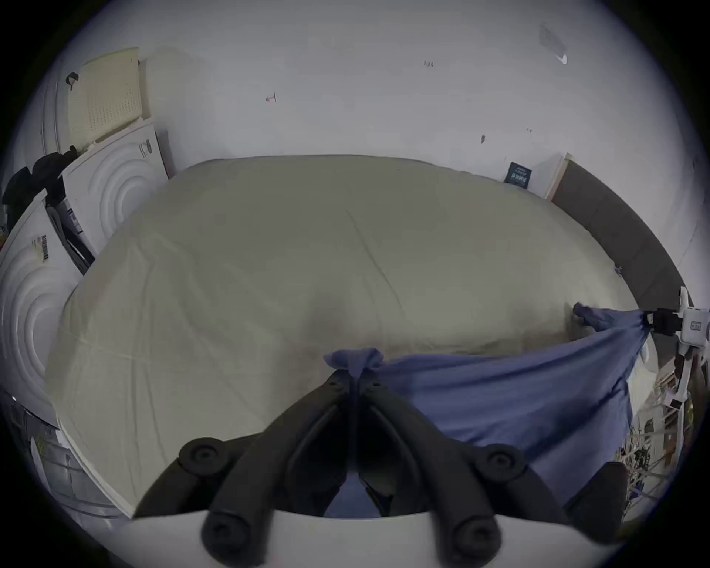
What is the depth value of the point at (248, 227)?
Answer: 14.5 in
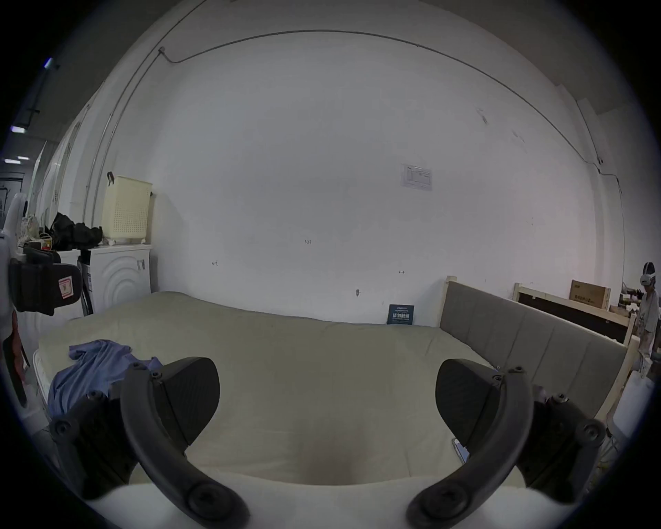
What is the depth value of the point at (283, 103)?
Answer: 42.1 in
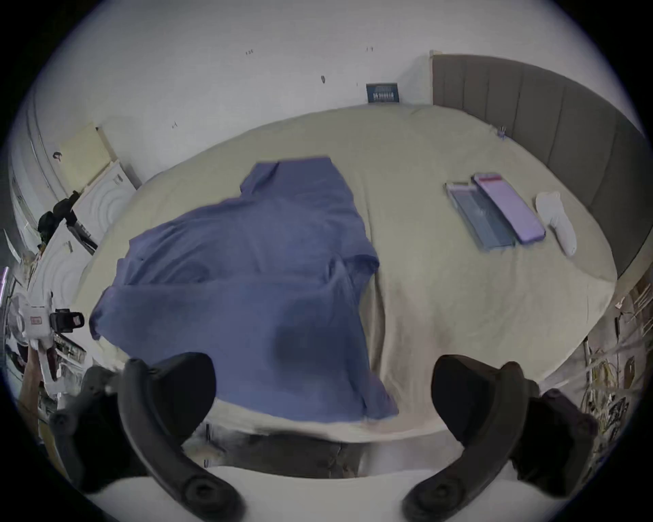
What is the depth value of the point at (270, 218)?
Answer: 11.4 in
